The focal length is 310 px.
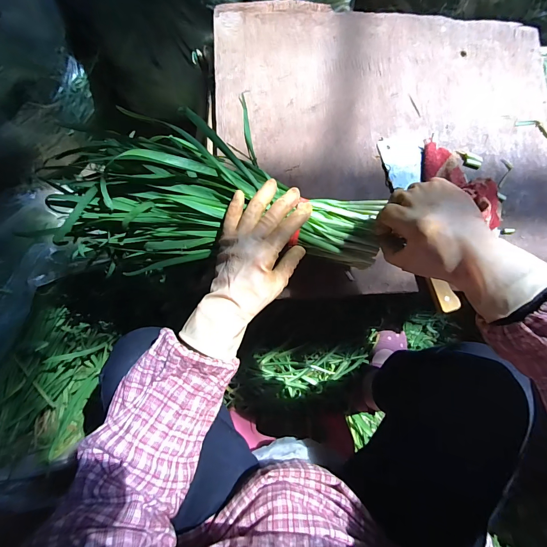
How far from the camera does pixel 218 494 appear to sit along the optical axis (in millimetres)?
391

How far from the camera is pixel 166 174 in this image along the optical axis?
38.0 cm

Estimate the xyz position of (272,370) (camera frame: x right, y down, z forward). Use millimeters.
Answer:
(-3, 216, 687)

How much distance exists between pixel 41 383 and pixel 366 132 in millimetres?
760

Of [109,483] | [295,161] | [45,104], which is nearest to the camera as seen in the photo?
[109,483]

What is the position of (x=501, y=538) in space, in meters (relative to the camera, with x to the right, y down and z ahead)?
(0.447, 0.519, 0.607)

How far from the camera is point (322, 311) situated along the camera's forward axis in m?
0.763

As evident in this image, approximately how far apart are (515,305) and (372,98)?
1.237 ft

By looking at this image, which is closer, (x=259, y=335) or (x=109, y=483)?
(x=109, y=483)

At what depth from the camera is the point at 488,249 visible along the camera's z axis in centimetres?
28.4

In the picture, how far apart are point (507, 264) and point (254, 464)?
431 millimetres

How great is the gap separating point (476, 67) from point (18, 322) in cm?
91.7

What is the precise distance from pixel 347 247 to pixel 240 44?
38.1 centimetres

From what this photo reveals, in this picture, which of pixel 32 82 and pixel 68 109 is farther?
pixel 68 109

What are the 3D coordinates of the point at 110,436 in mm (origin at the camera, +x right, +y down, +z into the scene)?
(-159, 159, 302)

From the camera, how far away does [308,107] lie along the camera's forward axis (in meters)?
0.483

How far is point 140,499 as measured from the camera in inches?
11.11

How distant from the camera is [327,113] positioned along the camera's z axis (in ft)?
1.584

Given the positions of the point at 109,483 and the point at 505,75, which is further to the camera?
the point at 505,75

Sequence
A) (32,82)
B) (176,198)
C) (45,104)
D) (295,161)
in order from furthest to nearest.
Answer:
(45,104), (32,82), (295,161), (176,198)

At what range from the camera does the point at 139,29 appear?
2.000 ft

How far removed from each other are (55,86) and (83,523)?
0.725m

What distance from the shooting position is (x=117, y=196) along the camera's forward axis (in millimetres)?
384
